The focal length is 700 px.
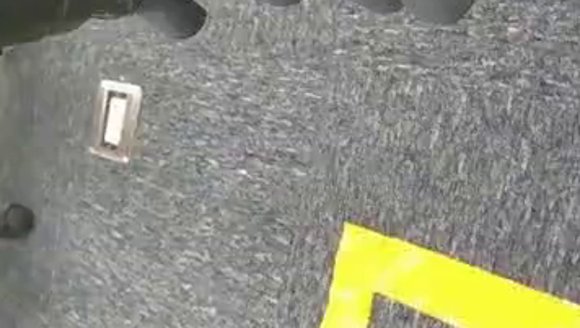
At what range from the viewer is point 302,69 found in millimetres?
758

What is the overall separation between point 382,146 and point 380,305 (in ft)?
0.50

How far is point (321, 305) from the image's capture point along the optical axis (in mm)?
710

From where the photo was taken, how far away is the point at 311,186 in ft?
2.40

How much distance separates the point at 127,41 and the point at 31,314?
473 mm

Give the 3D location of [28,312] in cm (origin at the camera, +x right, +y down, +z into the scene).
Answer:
(-42.5, 24.3, 112.7)

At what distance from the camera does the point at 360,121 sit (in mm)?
696

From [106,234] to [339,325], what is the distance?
0.44 m

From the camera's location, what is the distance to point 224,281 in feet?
2.68

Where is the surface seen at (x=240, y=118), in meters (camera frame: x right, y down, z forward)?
(-0.057, -0.052, 0.819)

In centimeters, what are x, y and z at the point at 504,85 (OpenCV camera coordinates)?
(18.1, -6.5, 58.9)

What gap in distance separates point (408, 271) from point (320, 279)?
0.11 m

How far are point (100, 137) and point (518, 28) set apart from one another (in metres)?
0.65

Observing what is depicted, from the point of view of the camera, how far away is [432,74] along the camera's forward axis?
642 millimetres

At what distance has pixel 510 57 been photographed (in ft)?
1.93

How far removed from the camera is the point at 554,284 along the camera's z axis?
542mm

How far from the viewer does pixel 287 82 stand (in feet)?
2.53
